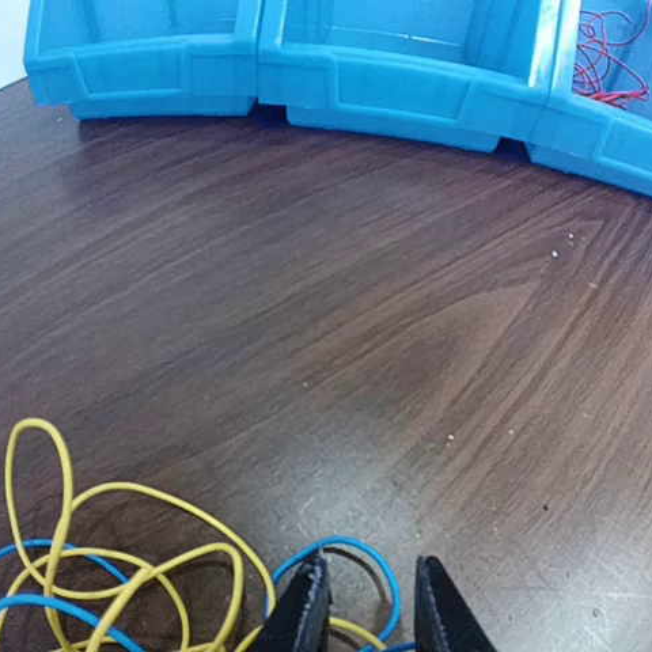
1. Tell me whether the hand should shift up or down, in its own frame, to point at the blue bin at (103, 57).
Up.
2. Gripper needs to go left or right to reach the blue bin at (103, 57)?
Left.
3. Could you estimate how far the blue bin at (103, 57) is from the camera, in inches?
8 inches.
